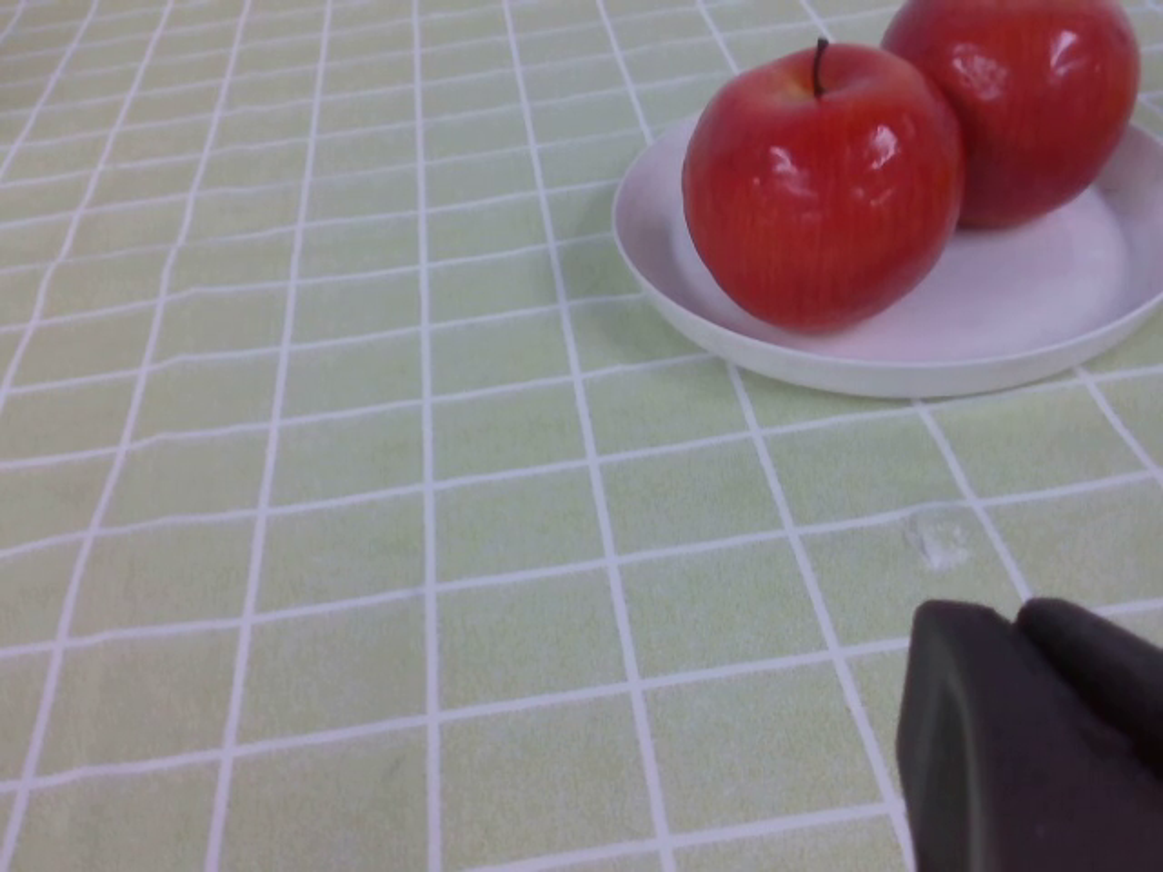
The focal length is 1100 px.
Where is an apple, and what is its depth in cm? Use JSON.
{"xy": [825, 158], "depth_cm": 29.9}
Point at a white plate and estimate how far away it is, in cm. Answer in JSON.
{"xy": [1014, 307], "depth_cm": 35.0}
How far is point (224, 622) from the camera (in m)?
0.292
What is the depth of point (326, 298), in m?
0.401
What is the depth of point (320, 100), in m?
0.528
